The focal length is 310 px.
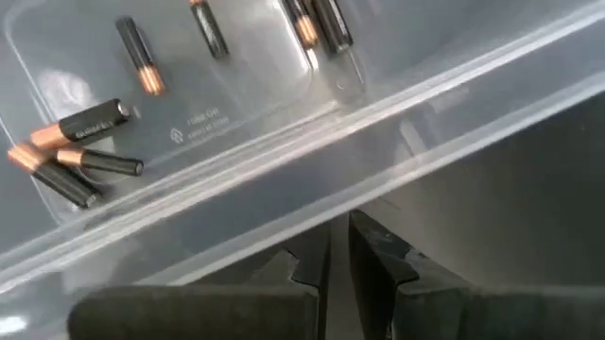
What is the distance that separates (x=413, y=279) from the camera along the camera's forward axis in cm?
6.1

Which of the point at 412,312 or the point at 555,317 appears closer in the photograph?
the point at 555,317

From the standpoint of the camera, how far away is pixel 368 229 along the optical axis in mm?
87

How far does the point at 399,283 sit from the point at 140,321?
4.6cm

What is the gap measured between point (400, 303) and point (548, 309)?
0.029 m

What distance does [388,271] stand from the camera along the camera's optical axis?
6.6 cm

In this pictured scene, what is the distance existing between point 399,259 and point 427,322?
0.065 ft

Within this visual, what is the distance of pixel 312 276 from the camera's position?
0.211 feet

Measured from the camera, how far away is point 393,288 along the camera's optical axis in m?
0.063

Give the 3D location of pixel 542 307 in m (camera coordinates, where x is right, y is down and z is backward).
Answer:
(0.027, 0.015, -0.035)

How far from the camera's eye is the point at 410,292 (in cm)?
5.7

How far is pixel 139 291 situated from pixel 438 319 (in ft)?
0.139

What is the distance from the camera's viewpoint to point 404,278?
0.203 ft

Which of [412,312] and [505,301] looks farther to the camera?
[412,312]

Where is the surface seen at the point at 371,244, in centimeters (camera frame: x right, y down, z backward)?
(1.7, 1.8, -7.8)

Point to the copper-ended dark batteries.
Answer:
(80, 152)

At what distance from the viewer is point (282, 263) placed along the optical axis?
6.9cm
